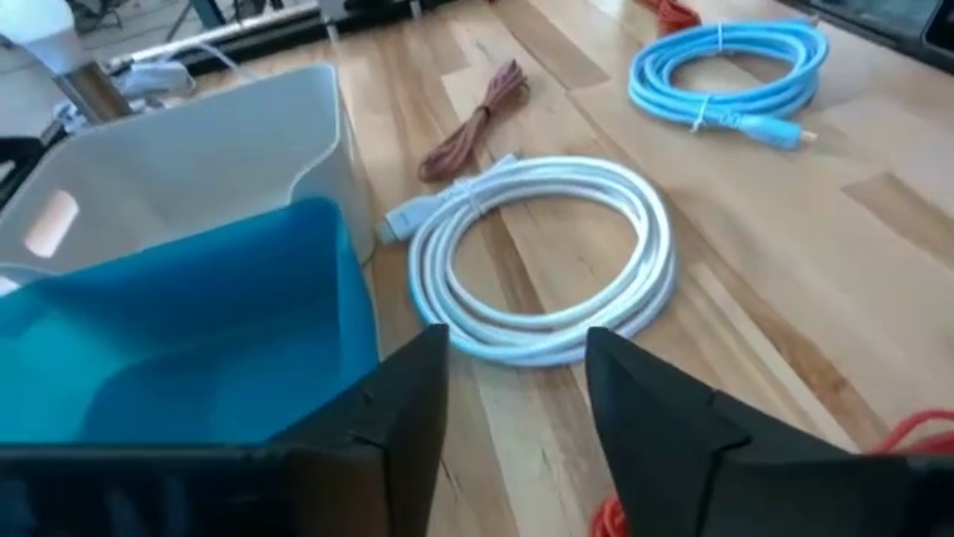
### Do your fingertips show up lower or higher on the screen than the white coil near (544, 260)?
Lower.

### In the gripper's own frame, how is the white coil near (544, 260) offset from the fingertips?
Right: 26 mm, down: 33 mm and forward: 168 mm.

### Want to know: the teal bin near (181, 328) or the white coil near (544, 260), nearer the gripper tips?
The white coil.

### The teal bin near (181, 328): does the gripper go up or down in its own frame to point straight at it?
Down.

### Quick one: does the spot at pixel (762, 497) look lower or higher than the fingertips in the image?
Lower.

